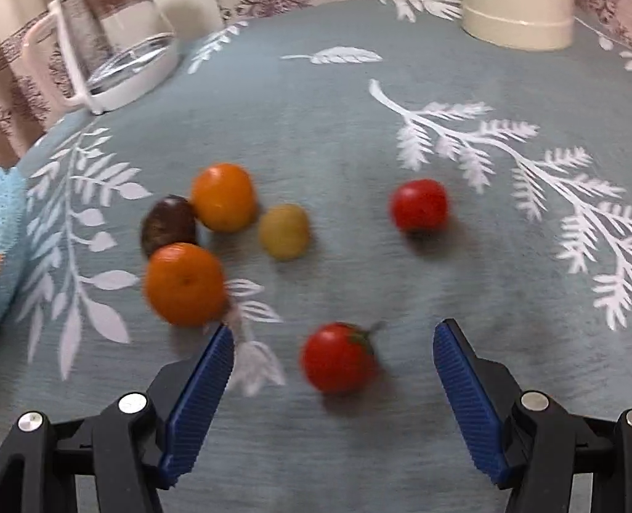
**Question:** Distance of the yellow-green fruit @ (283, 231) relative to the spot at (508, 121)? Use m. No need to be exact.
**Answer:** Around 0.16 meters, point to point.

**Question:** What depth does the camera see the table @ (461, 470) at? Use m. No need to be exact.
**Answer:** I'd say 0.11 meters.

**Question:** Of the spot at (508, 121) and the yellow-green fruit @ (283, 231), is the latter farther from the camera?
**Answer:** No.

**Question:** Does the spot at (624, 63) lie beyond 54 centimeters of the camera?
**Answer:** No.

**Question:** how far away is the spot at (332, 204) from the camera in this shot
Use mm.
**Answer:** It's roughly 208 millimeters from the lens.

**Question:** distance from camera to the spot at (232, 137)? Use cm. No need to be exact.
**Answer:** Looks like 28 centimeters.

